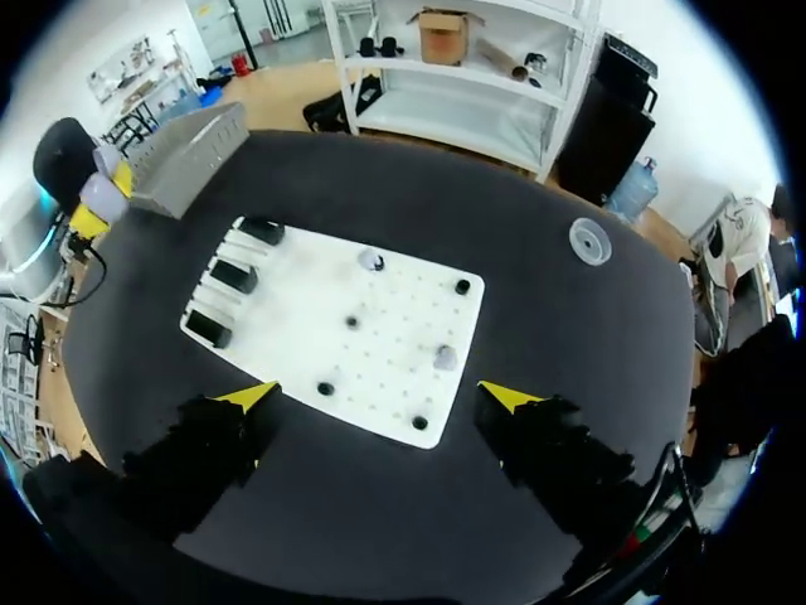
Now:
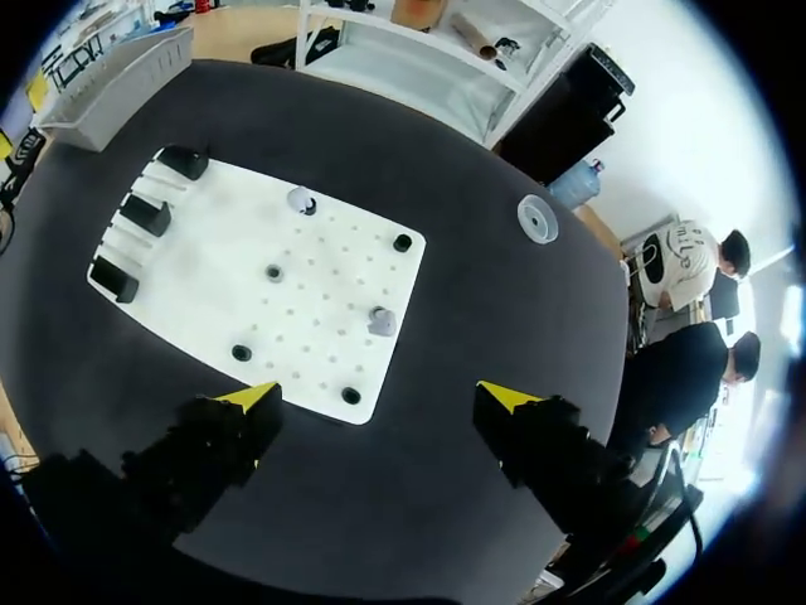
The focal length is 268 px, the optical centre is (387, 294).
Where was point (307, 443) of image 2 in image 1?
[380, 465]
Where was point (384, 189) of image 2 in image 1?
[442, 239]
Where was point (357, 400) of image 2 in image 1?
[424, 426]
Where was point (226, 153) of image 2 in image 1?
[298, 220]
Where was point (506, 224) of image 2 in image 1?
[561, 252]
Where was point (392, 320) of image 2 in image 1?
[457, 356]
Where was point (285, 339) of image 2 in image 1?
[363, 377]
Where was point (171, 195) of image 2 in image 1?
[255, 259]
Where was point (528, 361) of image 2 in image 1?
[590, 384]
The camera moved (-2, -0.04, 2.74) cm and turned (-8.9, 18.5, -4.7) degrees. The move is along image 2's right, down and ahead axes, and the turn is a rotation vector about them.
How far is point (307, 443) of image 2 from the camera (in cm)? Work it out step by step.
Match in image 1: (380, 465)
Lens distortion: too large to triangulate
Depth ≈ 16.5 cm
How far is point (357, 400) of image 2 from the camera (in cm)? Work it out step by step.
Match in image 1: (424, 426)
Lens distortion: too large to triangulate
Depth ≈ 17.5 cm
